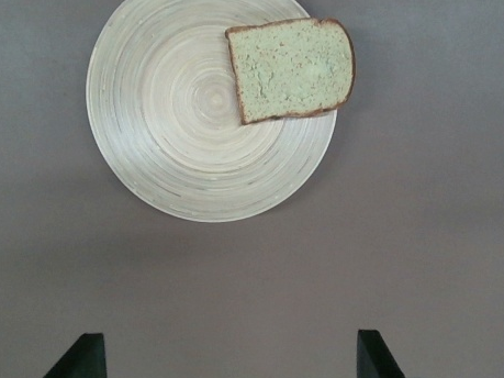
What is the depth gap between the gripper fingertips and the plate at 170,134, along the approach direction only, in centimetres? About 38.8 cm.
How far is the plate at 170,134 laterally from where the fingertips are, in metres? Roughly 0.105 m to the left for the plate at 170,134.
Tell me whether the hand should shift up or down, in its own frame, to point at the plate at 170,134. For pointing at the plate at 170,134, the required vertical shift in the gripper frame is up.
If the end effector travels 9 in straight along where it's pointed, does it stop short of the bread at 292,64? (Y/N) Y
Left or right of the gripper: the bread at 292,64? I'd say right.
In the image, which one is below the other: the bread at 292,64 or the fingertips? In the image, the fingertips are below the bread at 292,64.
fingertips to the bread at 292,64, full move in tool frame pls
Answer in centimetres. The TCP reaches the bread at 292,64 after a tool-frame translation of 4.7 cm to the right, 16.4 cm up and 33.9 cm forward.
